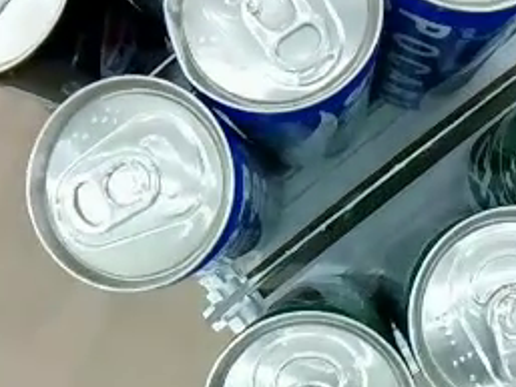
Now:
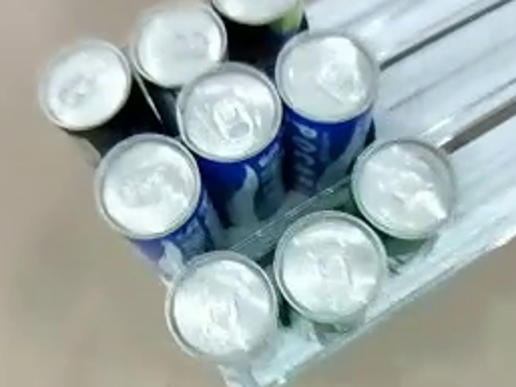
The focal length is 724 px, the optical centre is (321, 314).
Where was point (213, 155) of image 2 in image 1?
[254, 101]
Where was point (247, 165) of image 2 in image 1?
[323, 109]
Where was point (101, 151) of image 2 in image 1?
[45, 102]
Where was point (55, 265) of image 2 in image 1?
[25, 257]
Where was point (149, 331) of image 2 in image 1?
[179, 342]
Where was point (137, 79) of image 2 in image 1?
out of view
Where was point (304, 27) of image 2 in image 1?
out of view
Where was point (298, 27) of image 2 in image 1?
out of view
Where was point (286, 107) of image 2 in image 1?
out of view
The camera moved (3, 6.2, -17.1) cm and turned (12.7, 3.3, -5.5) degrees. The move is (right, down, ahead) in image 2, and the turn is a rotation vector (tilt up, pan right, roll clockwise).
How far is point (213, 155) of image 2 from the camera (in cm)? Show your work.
In image 1: (254, 101)
Lens distortion: too large to triangulate
Depth ≈ 34.0 cm
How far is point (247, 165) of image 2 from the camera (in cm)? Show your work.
In image 1: (323, 109)
Lens distortion: too large to triangulate
Depth ≈ 35.0 cm
